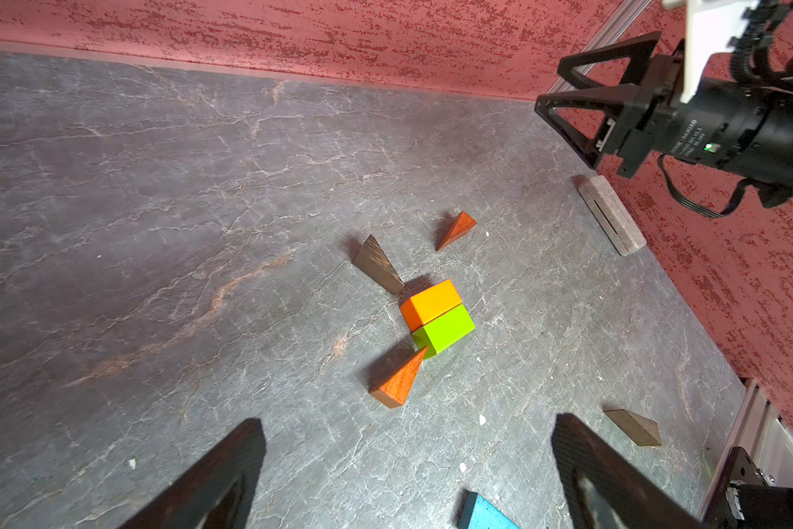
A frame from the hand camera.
Prompt: Robot, is the lime-green block @ column 452, row 325 under 10 centimeters from your finger tips?
Response: no

Prompt: how far sideways is the joined orange block @ column 440, row 298 from the tool tip
[centimeters]
Response: right: 3.4 centimeters

Prompt: Would the gripper still be short of the joined orange block @ column 440, row 298 after advancing 30 centimeters in the direction it points?
Response: no

